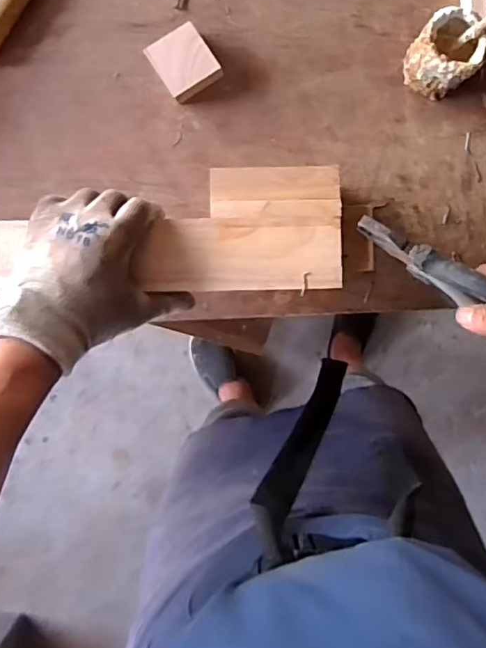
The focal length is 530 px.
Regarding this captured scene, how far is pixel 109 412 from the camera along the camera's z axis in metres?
1.403

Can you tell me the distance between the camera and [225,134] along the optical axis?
569 mm

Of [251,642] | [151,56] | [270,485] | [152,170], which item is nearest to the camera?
[251,642]

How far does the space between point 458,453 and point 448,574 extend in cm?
112.1

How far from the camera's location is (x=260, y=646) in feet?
0.953

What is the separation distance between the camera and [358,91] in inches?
21.22

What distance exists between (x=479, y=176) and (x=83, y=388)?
1.133 m

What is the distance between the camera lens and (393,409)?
77.5cm

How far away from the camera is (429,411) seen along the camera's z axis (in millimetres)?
1331

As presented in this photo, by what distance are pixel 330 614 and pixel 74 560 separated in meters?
1.286

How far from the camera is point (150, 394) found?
1.375 meters

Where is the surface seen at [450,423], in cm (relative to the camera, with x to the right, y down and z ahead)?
(51.9, 23.8, 133.1)

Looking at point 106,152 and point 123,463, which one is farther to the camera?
point 123,463

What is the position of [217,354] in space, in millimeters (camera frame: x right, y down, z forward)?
(-55, 62, 1318)

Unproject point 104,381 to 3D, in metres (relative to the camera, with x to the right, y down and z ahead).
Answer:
(-0.331, 0.125, 1.392)

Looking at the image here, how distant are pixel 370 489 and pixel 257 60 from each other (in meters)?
0.473

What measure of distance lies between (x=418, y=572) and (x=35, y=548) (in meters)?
1.343

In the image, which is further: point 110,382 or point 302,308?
point 110,382

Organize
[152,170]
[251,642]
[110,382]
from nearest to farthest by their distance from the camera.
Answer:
[251,642] < [152,170] < [110,382]

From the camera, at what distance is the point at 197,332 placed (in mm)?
1146

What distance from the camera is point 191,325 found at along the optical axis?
3.737 feet

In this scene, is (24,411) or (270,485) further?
(270,485)

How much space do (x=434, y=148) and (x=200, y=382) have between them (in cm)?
92.2
